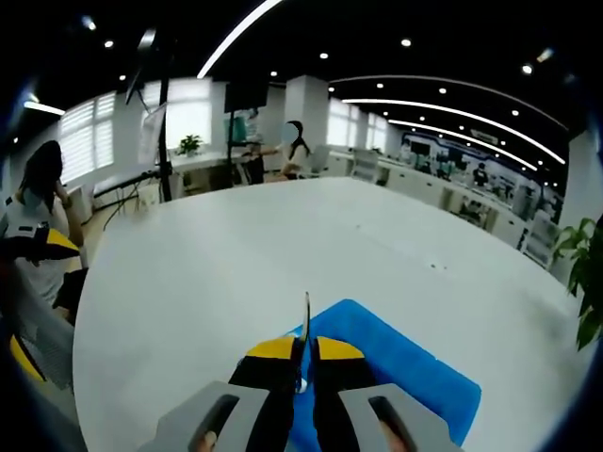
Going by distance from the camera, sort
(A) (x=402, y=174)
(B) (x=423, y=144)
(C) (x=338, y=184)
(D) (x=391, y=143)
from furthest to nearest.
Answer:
(D) (x=391, y=143)
(B) (x=423, y=144)
(A) (x=402, y=174)
(C) (x=338, y=184)

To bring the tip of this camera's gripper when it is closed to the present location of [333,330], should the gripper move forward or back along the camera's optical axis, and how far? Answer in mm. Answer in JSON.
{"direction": "forward", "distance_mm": 55}

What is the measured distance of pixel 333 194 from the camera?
2.296 feet

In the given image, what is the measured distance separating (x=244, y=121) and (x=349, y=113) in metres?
4.530

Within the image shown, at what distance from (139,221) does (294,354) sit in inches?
21.76

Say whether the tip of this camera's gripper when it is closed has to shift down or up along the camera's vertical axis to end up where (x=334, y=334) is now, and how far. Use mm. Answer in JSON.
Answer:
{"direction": "down", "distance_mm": 33}

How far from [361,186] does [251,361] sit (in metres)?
0.905

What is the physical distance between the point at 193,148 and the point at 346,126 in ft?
13.660

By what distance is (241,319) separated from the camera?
0.207 meters

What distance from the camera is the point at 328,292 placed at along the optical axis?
0.856 ft

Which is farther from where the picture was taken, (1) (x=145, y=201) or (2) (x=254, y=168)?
(2) (x=254, y=168)

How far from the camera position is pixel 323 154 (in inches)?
86.34

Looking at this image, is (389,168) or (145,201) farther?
(389,168)

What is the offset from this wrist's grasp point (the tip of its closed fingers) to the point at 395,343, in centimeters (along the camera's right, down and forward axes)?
(7.4, 2.6, 1.7)

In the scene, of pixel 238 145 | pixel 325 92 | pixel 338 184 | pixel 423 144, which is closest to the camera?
pixel 338 184

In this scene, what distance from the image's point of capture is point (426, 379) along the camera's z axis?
0.385 feet

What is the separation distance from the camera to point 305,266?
309 mm

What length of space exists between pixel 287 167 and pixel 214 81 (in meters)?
3.241

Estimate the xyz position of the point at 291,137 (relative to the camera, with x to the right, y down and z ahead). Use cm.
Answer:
(-12.9, -110.0, 189.8)

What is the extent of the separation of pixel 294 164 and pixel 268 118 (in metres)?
2.975

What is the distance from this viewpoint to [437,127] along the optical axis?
4.021m

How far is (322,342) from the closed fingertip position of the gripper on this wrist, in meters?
0.033

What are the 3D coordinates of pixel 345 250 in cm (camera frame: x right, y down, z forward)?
(7.6, 1.8, 35.9)

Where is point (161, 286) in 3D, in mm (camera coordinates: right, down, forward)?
(-204, 65, 228)

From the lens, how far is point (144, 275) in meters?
0.239

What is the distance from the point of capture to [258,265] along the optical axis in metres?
0.302

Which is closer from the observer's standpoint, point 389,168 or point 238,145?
point 238,145
